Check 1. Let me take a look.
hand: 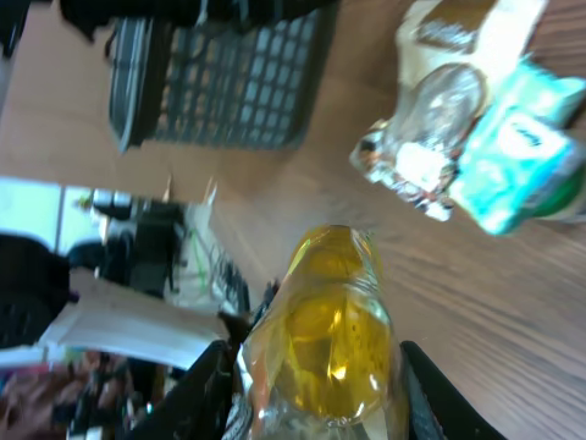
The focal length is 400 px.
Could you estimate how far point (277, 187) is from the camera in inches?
29.8
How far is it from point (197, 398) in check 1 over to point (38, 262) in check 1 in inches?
14.7
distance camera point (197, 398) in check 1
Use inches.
2.8
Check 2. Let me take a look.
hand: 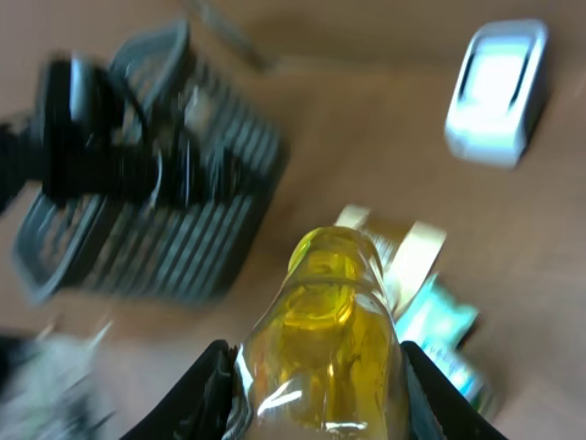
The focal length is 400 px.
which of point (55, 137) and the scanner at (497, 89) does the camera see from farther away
scanner at (497, 89)
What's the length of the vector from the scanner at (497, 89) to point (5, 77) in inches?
33.4
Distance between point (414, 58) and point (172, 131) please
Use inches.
15.9
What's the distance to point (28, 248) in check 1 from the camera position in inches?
15.2
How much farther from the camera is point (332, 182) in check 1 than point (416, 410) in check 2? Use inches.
21.1
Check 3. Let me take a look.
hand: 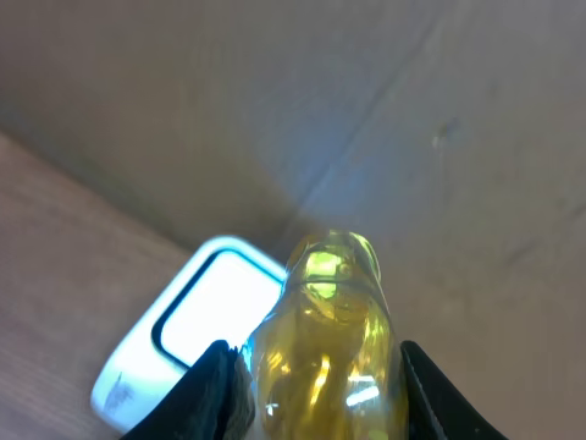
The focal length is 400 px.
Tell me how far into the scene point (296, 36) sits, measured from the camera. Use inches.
9.3
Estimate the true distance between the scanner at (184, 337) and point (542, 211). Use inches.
9.3
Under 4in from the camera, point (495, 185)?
no
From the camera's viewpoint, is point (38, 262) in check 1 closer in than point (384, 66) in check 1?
yes
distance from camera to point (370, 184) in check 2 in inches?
23.3
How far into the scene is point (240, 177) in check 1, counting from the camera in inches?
35.6
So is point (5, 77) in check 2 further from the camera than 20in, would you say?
yes
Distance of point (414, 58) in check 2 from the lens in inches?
24.7
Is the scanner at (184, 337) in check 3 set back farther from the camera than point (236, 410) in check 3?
yes
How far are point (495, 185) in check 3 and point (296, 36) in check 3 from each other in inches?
6.1
